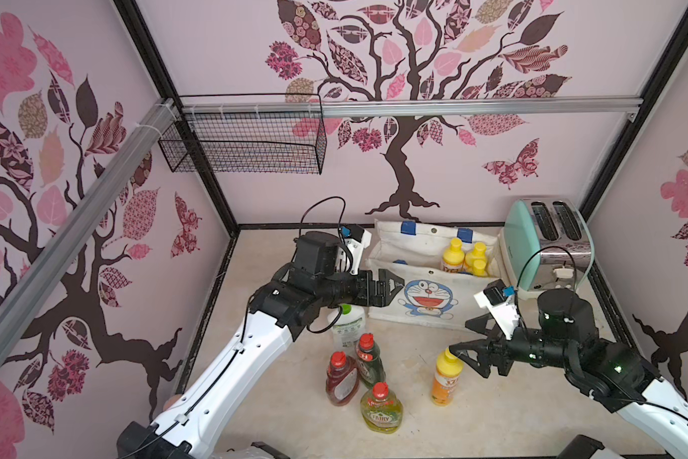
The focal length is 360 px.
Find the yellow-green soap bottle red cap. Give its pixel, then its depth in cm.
(382, 409), 72.7 cm
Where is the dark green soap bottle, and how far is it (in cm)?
(369, 364), 78.2 cm
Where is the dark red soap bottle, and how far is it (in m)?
(343, 378), 0.773 m
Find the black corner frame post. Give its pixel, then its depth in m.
(142, 34), 0.795 m
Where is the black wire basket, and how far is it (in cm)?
(273, 143), 81.5 cm
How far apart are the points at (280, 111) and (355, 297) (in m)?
0.573
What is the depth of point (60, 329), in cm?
62.4
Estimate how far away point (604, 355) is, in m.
0.510
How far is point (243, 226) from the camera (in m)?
1.282
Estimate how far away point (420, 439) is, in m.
0.818
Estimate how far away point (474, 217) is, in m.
1.271
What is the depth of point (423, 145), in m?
1.072
